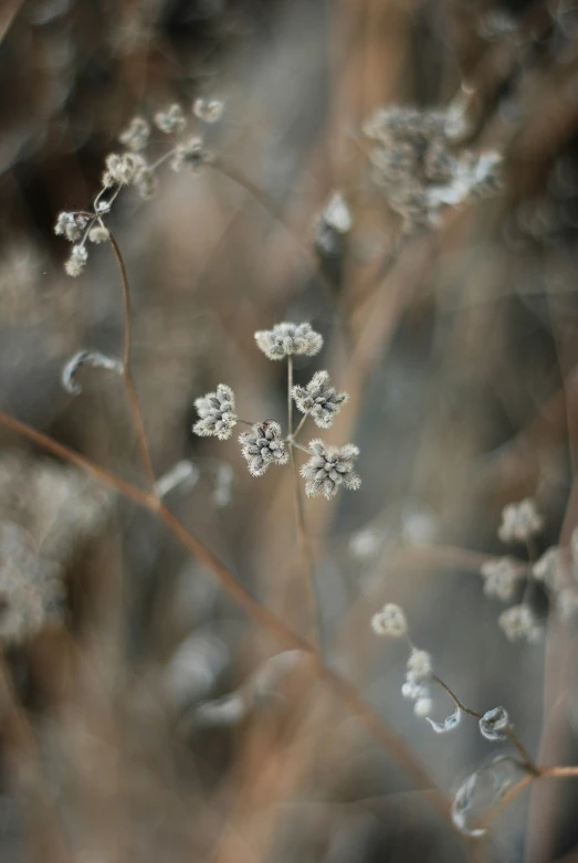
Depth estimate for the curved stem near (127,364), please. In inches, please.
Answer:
about 5.5 in
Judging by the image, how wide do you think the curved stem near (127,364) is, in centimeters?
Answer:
about 0.1 cm
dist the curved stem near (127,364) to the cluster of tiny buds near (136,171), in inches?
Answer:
about 1.1 in
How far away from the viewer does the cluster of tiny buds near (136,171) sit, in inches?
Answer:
about 5.2 in
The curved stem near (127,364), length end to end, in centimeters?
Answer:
about 4.1 cm
